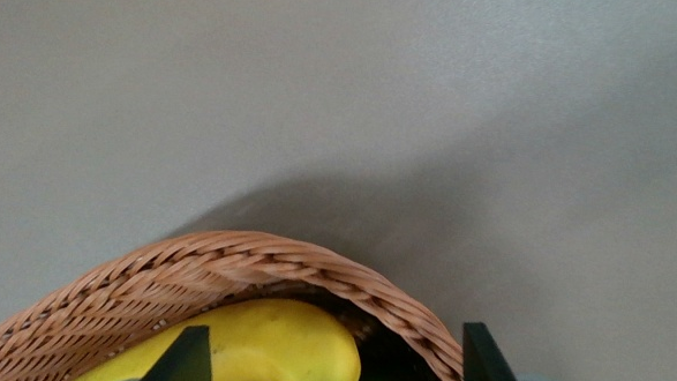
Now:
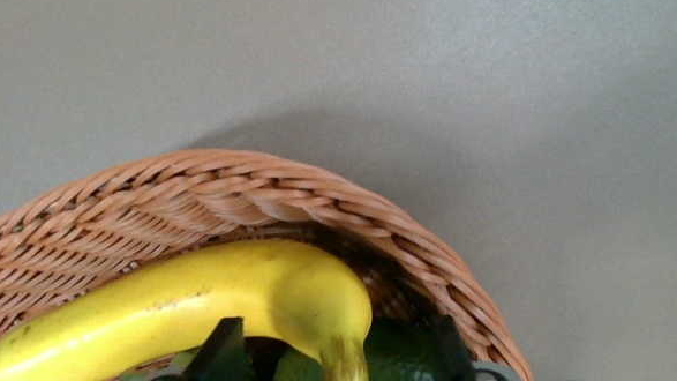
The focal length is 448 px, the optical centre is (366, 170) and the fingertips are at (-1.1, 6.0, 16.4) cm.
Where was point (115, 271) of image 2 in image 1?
[147, 329]
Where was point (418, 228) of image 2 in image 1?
[396, 292]
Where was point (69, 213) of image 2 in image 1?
[104, 289]
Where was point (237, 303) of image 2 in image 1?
[246, 358]
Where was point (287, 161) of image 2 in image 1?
[281, 238]
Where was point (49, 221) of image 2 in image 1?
[89, 296]
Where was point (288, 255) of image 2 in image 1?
[288, 315]
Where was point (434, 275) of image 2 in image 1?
[412, 331]
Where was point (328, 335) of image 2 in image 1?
out of view
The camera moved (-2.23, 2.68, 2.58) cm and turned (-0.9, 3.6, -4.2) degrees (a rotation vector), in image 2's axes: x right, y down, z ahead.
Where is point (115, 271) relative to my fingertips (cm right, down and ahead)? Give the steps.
Same point in image 1: (147, 329)
Lens distortion: small
Corrected for the turn = (147, 329) rotated by (0.9, -3.6, 4.2) degrees = (101, 308)
Disparity in y = 308 − 271 = 37 px
Pixels from centre = 308 − 170 = 138 px
Depth = (focal length × move down − pixels from centre × move ahead) / disparity = (448 × 2.68 − 138 × 2.58) / 37 = (1200.64 − 356.04) / 37 = 844.6 / 37 = 22.8 cm
Right of the camera = (x − centre x) × depth / focal length = (115 − 366) × 22.8 / 448 = -12.8 cm
Down from the camera = (y − centre y) × depth / focal length = (271 − 170) × 22.8 / 448 = 5.1 cm
Offset = (right, down, depth) − fingertips = (-12.8, 5.1, 22.8) − (-1.1, 6.0, 16.4) = (-11.7, -0.9, 6.4) cm
Between the fingers? no
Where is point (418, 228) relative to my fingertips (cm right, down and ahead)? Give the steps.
Same point in image 1: (396, 292)
Lens distortion: small
Corrected for the turn = (396, 292) rotated by (0.9, -3.6, 4.2) degrees = (359, 285)
Disparity in x = 359 − 418 = -59 px
Pixels from centre = 359 − 366 = -7 px
Depth = (focal length × move right − pixels from centre × move ahead) / disparity = (448 × (-2.23) − (-7) × 2.58) / (-59) = (-999.04 − (-18.06)) / (-59) = -980.98 / (-59) = 16.6 cm
Right of the camera = (x − centre x) × depth / focal length = (418 − 366) × 16.6 / 448 = 1.9 cm
Down from the camera = (y − centre y) × depth / focal length = (228 − 170) × 16.6 / 448 = 2.1 cm
Offset = (right, down, depth) − fingertips = (1.9, 2.1, 16.6) − (-1.1, 6.0, 16.4) = (3.0, -3.9, 0.2) cm
Between the fingers? no
